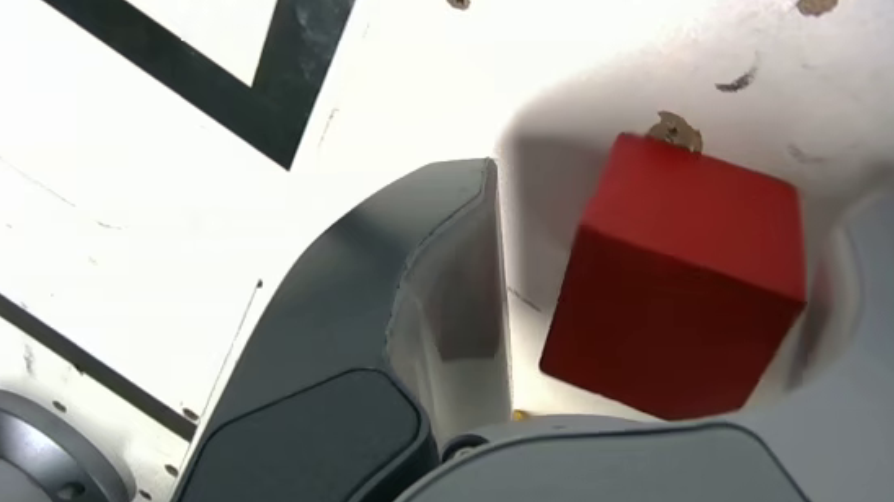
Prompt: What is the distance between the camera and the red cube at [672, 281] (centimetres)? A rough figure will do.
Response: 11 cm

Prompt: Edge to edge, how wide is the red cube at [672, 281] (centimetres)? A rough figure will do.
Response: 4 cm

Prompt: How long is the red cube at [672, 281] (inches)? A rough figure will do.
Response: 2 in

